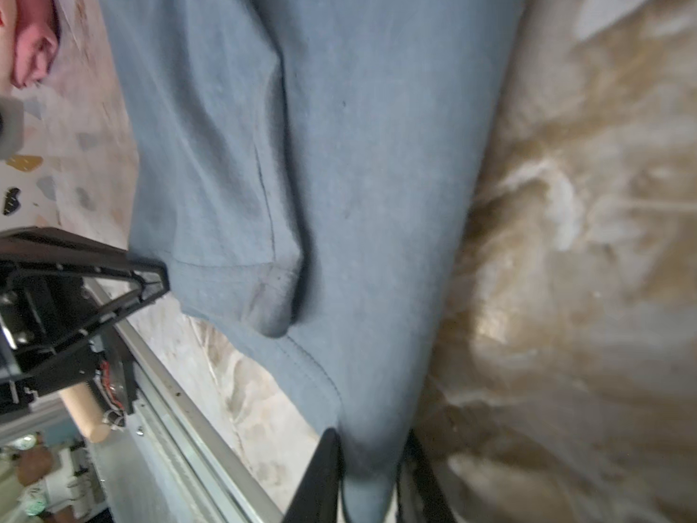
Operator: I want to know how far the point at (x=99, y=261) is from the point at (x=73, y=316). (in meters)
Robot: 0.04m
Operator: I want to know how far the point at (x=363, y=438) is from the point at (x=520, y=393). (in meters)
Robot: 0.04m
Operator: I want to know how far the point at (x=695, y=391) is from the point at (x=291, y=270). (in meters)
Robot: 0.09m
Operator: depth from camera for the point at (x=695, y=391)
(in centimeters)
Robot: 5cm
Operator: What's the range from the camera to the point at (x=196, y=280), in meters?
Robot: 0.15m
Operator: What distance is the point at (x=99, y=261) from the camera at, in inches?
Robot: 7in
